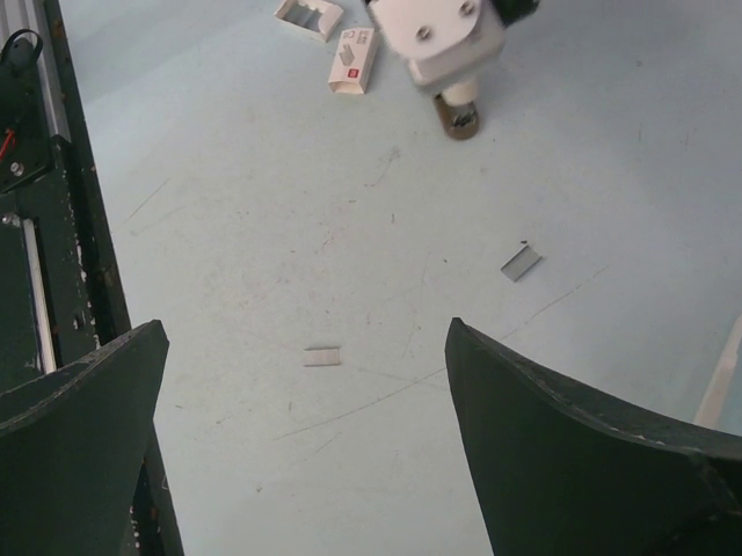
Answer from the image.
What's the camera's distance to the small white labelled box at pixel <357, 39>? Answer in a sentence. In camera coordinates, the small white labelled box at pixel <357, 39> has a depth of 42.7 cm.
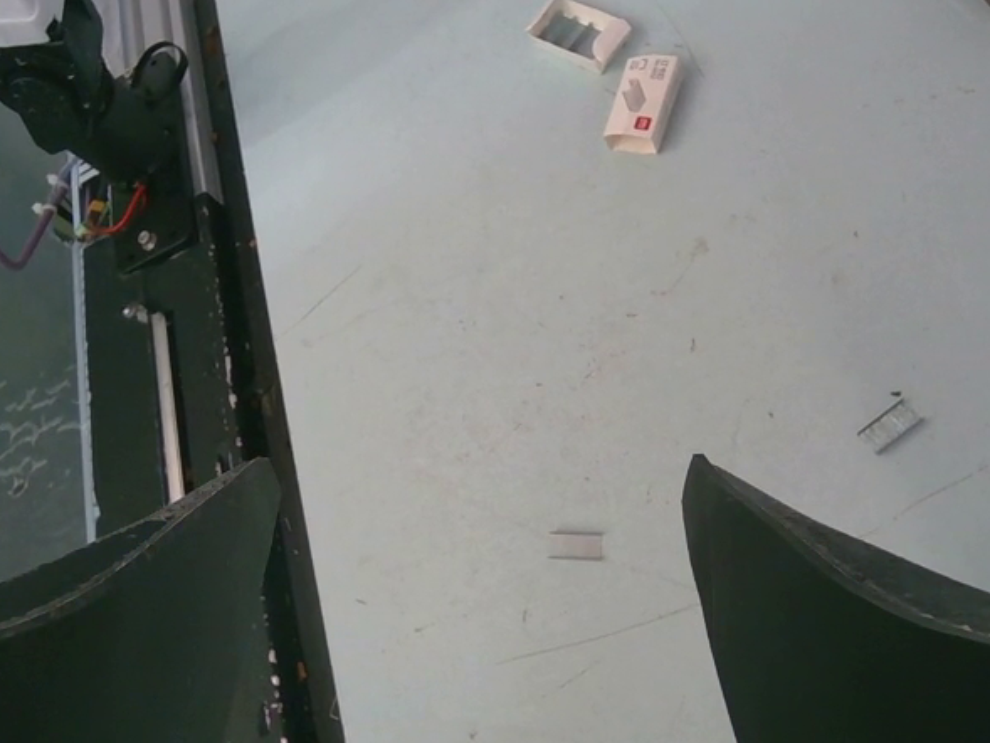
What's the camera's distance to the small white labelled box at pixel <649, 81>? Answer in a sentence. In camera coordinates, the small white labelled box at pixel <649, 81> has a depth of 41.3 cm.
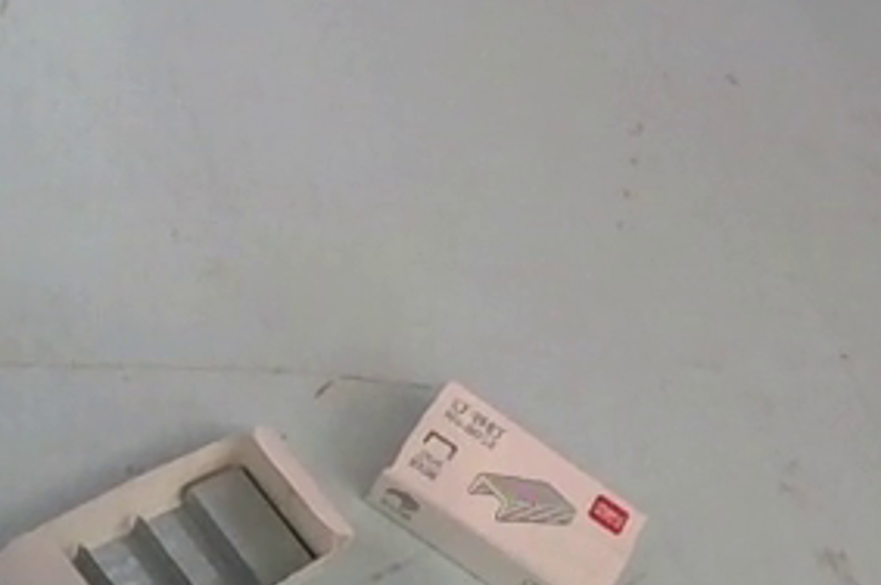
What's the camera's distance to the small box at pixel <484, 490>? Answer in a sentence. In camera coordinates, the small box at pixel <484, 490> has a depth of 28.5 cm.
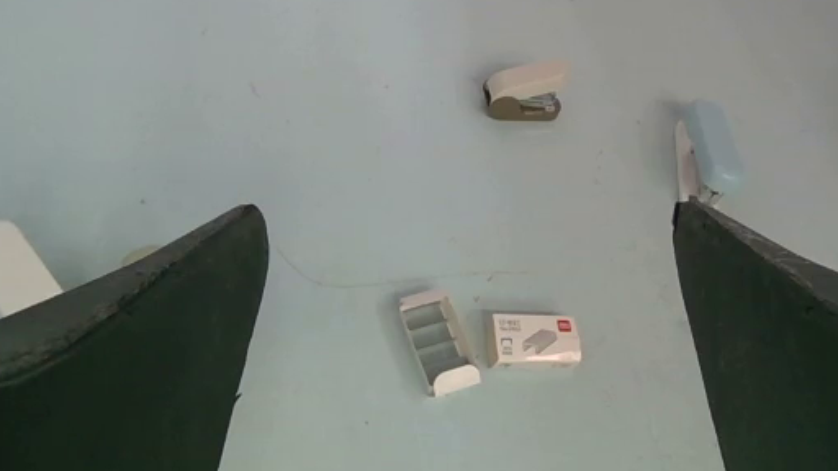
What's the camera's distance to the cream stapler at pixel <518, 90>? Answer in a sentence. In camera coordinates, the cream stapler at pixel <518, 90> has a depth of 55.1 cm.
